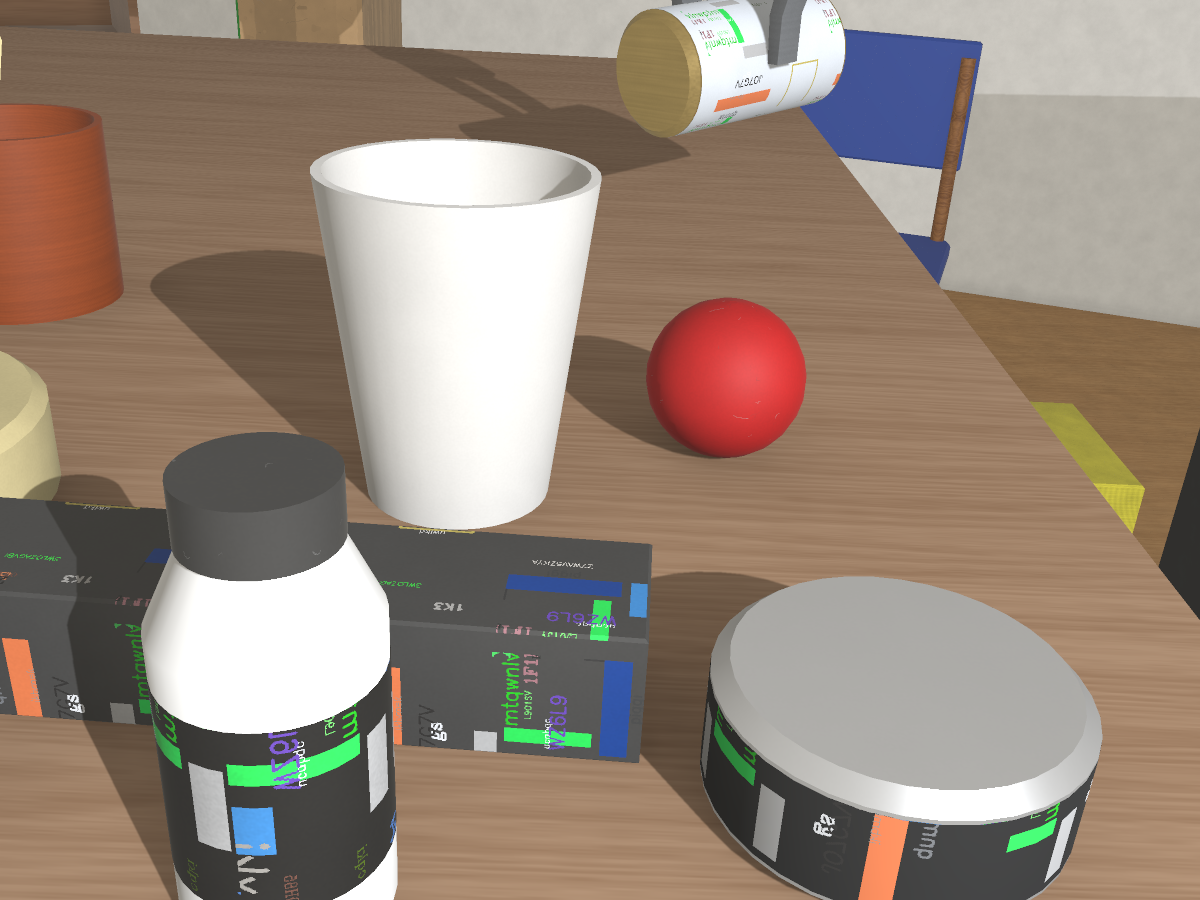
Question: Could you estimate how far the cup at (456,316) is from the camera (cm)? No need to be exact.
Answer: 34 cm.

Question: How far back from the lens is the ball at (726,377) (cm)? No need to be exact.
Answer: 40 cm.

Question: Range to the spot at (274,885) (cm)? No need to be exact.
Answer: 22 cm.

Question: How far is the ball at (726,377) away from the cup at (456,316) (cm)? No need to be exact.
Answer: 10 cm.

